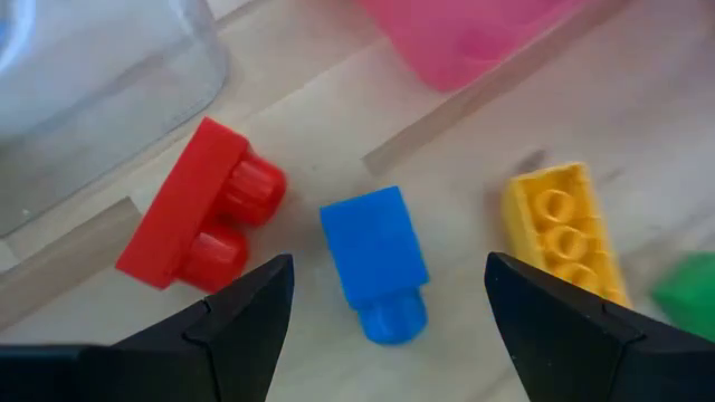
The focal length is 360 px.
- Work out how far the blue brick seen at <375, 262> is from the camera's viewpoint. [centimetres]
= 13.3
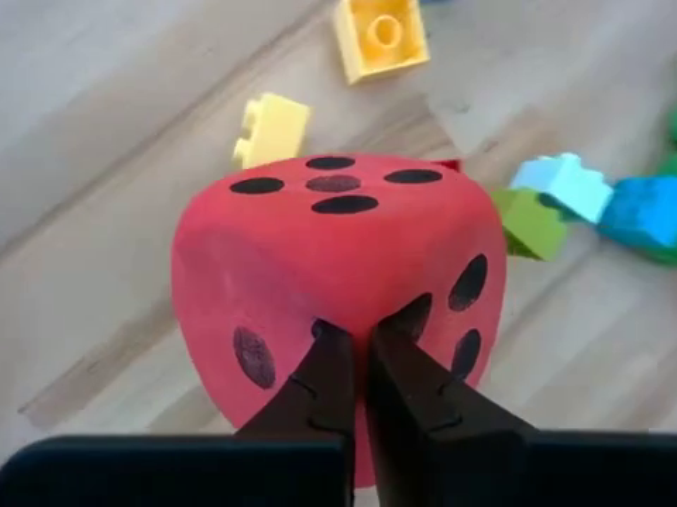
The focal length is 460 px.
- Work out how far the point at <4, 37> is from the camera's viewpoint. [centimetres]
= 17.4
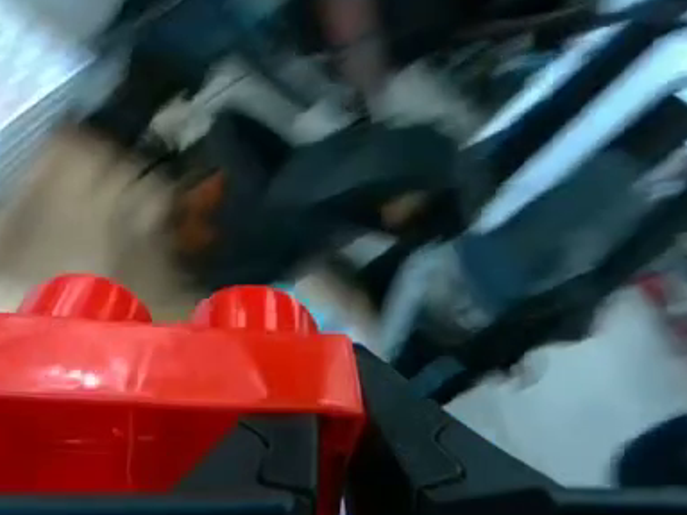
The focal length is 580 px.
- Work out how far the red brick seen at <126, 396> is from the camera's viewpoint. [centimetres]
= 7.4
